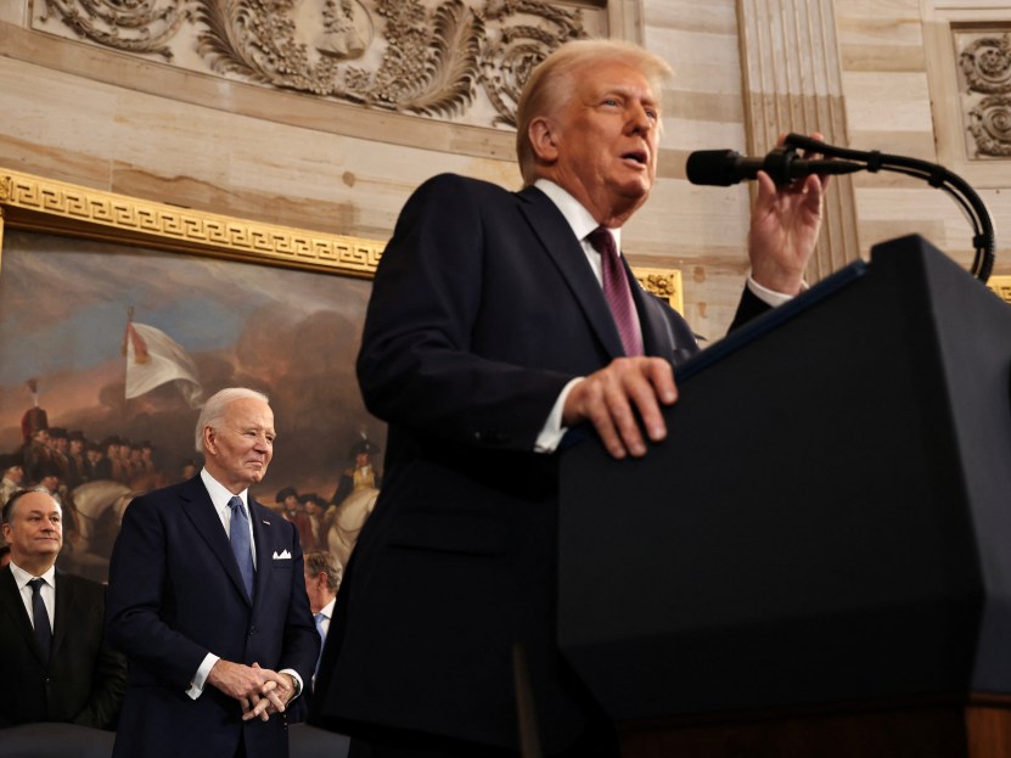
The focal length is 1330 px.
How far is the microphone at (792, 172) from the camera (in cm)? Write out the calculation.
Edges: (684, 167), (864, 167)
Physical size across the line of sight ≈ 29.2 cm
Apparent size = 864 − 684 = 180 px
Depth = focal length × physical size / apparent size = 1330 × 29.2 / 180 = 215.8 cm
